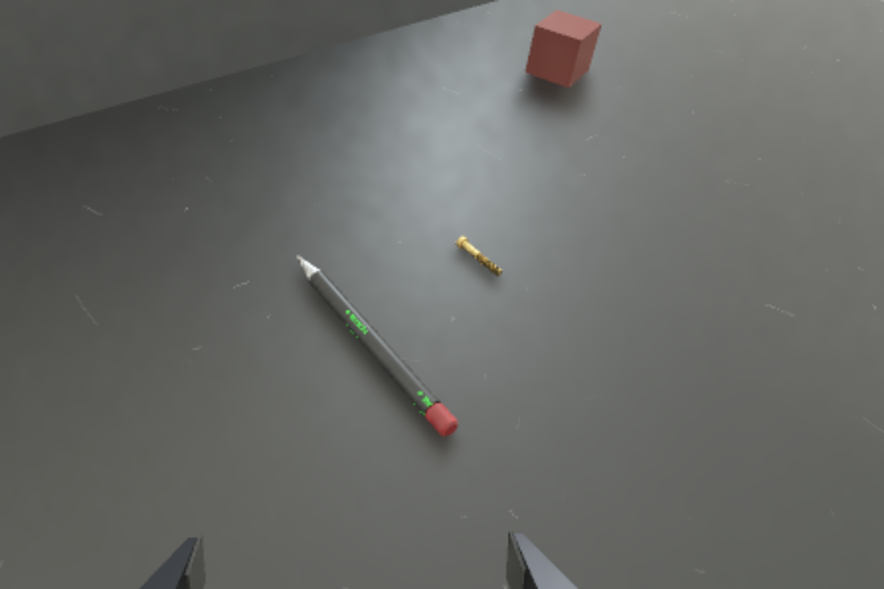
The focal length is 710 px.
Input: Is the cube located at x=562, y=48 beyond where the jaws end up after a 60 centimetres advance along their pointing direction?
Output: No
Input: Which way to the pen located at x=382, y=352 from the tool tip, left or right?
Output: Right
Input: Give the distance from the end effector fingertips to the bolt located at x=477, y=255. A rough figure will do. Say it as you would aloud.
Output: Twenty-one centimetres
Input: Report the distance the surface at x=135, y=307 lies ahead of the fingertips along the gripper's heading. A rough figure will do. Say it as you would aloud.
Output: Seventeen centimetres
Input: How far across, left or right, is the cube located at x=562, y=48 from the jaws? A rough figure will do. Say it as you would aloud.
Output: Right: fourteen centimetres
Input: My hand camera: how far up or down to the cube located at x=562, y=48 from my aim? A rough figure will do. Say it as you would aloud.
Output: Up: thirteen centimetres
